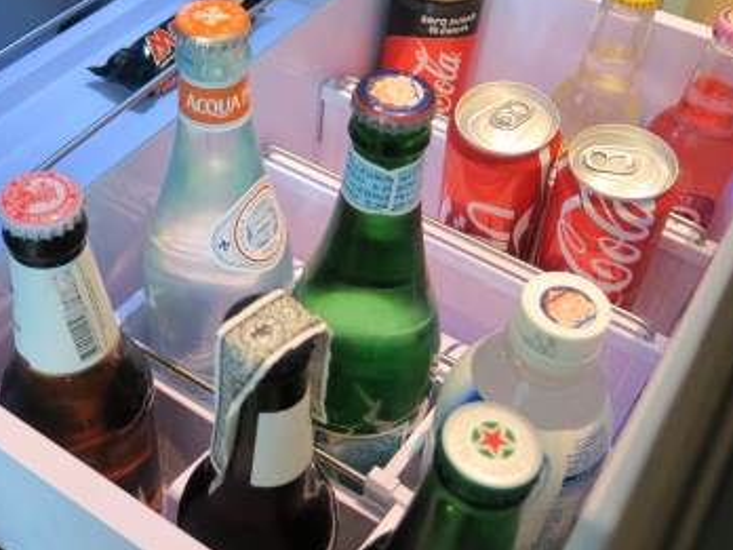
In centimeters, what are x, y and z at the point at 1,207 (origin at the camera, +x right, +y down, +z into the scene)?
(-17, -3, 45)

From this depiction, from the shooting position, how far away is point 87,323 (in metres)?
0.51

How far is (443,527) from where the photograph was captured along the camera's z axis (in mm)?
445

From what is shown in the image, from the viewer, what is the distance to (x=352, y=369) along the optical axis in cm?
59

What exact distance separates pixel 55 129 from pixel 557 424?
0.37 m

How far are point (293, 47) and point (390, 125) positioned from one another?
0.91 ft

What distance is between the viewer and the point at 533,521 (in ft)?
1.68

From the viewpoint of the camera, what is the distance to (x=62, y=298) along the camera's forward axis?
0.48 metres

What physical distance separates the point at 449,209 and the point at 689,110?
0.19m

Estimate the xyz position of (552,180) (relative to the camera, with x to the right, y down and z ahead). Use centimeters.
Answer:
(13, -7, 69)

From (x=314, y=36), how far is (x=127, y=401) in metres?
0.33

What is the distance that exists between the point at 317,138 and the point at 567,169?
0.82ft

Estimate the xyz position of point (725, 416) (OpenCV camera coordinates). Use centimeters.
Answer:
(8, 3, 24)

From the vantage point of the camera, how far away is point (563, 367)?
46cm

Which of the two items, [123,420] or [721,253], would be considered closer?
[721,253]

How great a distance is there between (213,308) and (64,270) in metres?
0.15

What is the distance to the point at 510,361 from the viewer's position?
0.49 meters

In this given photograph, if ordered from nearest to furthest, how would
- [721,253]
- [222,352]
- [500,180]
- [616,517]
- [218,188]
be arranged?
[616,517] → [721,253] → [222,352] → [218,188] → [500,180]

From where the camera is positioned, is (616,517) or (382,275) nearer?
(616,517)

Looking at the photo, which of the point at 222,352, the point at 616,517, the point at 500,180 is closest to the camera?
the point at 616,517

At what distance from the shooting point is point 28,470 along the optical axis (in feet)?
1.49

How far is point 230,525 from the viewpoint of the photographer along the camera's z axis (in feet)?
1.72

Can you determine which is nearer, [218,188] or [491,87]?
[218,188]
